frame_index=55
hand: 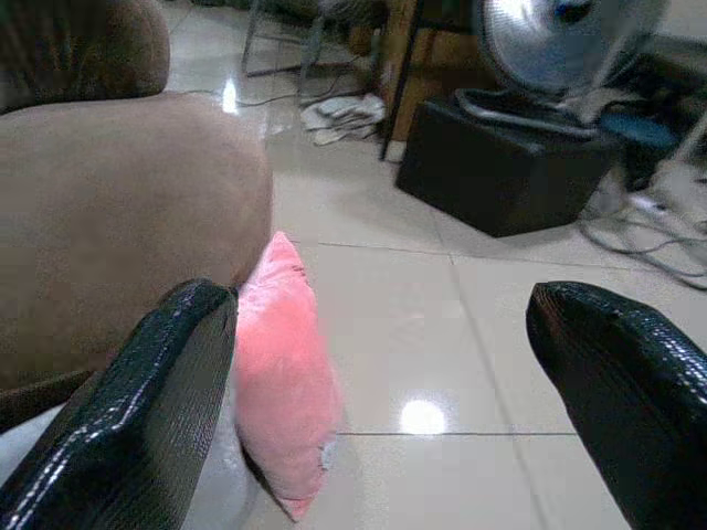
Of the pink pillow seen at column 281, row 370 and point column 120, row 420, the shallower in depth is point column 120, row 420.
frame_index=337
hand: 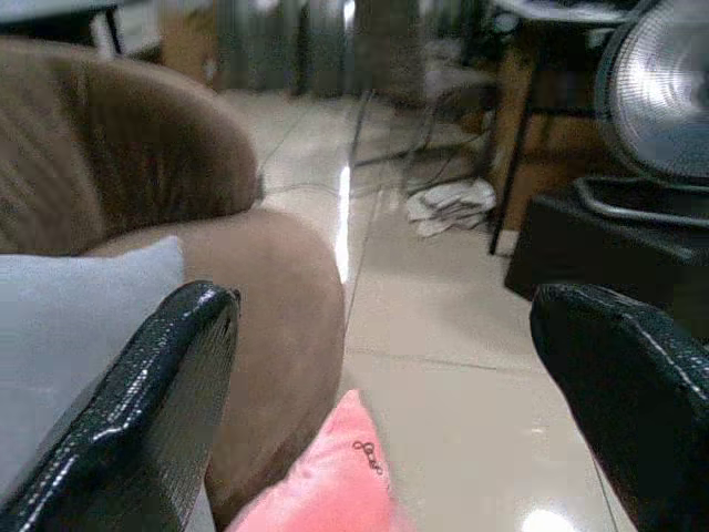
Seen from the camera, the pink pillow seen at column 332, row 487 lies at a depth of 512mm.
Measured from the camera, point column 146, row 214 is 858mm away.
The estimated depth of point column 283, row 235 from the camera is 817mm.
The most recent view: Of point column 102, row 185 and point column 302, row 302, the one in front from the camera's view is point column 302, row 302.
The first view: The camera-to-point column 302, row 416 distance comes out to 630mm.
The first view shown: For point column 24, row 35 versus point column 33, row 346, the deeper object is point column 24, row 35.
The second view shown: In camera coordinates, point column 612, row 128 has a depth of 1008mm.
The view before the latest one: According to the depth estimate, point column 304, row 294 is 672mm from the camera.
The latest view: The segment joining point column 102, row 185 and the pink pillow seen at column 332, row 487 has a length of 647mm.
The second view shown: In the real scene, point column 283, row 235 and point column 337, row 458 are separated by 410mm, point to point.
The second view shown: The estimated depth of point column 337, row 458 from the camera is 542mm.
